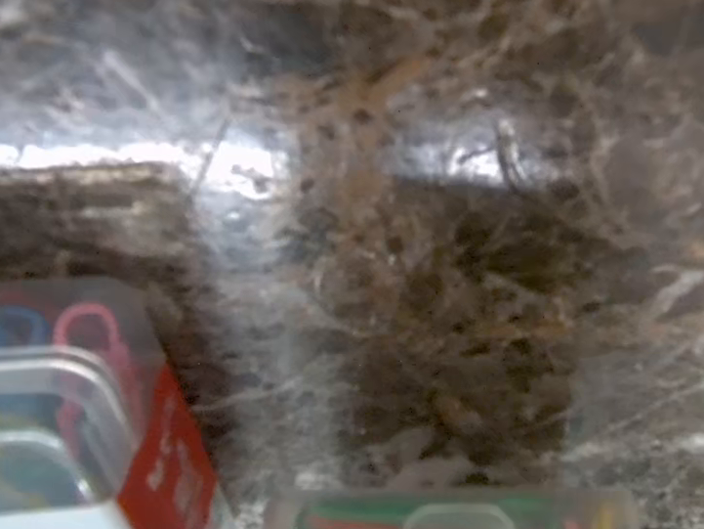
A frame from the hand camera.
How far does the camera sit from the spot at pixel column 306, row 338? 10.8 centimetres
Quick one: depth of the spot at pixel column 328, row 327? 10.6 centimetres
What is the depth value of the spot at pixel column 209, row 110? 8.2 centimetres
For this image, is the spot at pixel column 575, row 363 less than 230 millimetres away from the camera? Yep
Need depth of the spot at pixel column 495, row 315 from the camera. 10.1 centimetres
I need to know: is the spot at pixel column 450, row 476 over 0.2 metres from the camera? Nope
